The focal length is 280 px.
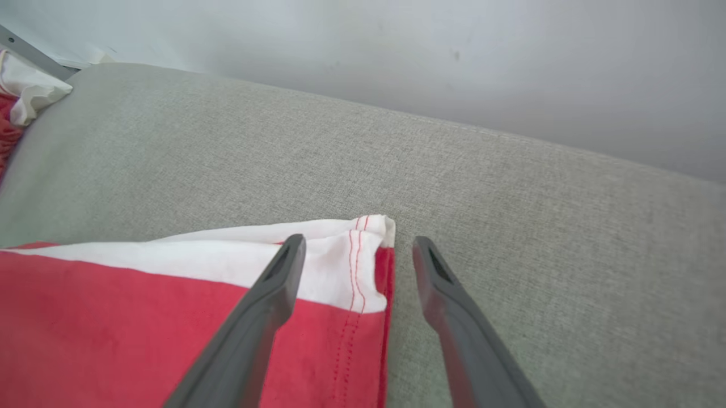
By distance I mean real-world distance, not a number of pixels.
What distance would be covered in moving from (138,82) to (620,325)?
1.521ft

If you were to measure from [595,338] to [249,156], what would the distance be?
0.231 meters

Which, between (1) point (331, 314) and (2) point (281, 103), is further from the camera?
(2) point (281, 103)

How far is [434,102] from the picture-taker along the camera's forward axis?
367 millimetres

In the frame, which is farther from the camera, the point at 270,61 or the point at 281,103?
the point at 270,61

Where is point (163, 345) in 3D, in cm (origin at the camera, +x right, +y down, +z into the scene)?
(-10.6, 7.7, 14.7)

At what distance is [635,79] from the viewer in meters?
0.213

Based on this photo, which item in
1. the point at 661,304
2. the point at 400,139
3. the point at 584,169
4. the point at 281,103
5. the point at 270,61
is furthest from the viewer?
the point at 270,61

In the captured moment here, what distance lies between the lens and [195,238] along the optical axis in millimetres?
188

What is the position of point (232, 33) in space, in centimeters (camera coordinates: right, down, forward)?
(-21.2, -28.2, 45.4)

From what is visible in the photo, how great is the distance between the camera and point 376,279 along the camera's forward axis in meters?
0.135

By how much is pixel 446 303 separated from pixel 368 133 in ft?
0.467

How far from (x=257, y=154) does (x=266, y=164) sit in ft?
0.046

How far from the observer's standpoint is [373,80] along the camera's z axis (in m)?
0.389

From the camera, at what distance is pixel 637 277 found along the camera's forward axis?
0.123 metres

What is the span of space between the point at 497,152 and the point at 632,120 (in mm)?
194

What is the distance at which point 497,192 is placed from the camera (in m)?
0.156

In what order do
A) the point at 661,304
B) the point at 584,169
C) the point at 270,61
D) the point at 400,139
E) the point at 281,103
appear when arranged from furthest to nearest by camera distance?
1. the point at 270,61
2. the point at 281,103
3. the point at 400,139
4. the point at 584,169
5. the point at 661,304

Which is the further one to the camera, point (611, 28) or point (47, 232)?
point (47, 232)

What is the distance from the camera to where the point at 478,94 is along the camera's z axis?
316 millimetres

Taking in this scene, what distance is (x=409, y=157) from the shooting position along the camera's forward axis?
0.591ft

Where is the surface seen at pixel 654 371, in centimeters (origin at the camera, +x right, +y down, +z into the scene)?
(12.3, 7.0, 10.9)

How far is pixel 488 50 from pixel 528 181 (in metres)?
0.172
